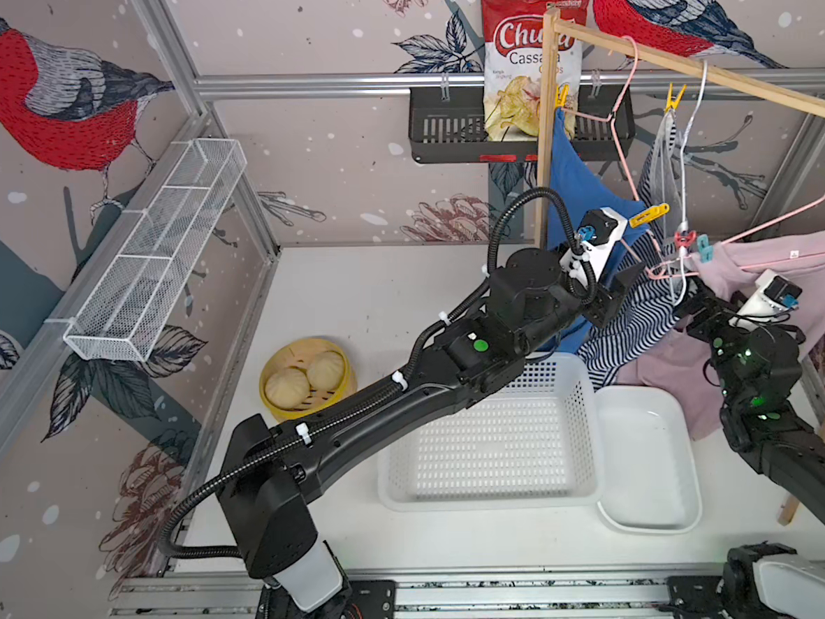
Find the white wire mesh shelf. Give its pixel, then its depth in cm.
(119, 318), 70.8 cm
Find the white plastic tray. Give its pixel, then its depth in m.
(643, 474), 0.879 m
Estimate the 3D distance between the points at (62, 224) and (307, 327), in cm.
47.3
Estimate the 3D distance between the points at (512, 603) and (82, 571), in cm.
62.6
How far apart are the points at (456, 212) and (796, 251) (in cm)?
74.2
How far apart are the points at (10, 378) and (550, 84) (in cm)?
77.6
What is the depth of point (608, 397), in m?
0.902
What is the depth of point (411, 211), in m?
1.228
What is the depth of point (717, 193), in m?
1.225
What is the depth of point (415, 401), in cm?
48.6
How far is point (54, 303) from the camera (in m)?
0.661
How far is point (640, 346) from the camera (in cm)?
85.9
